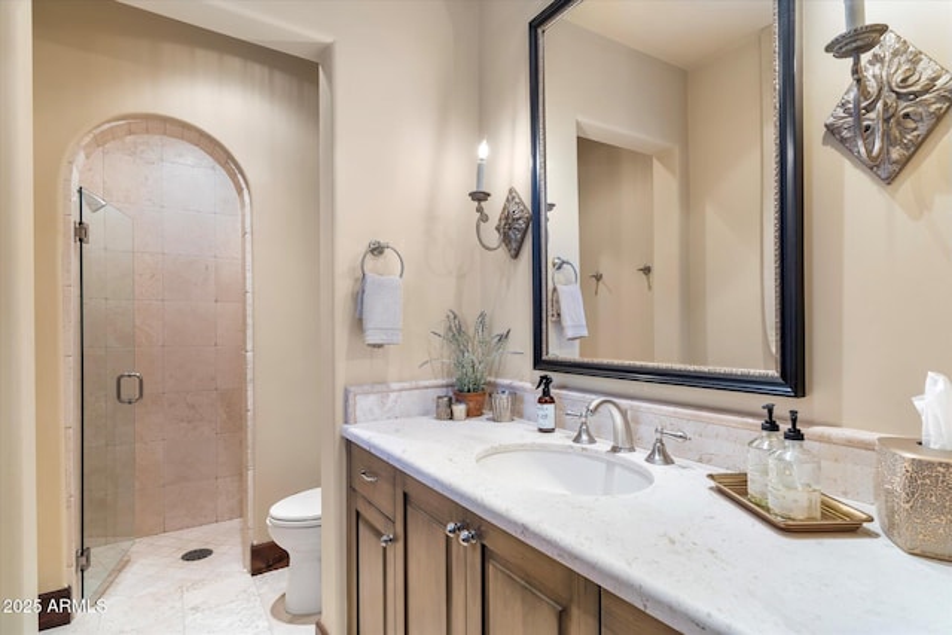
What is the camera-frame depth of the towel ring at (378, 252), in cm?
164.7
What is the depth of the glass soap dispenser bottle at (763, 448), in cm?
85.1
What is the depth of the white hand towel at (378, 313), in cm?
157.7
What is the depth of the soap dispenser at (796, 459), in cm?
77.3
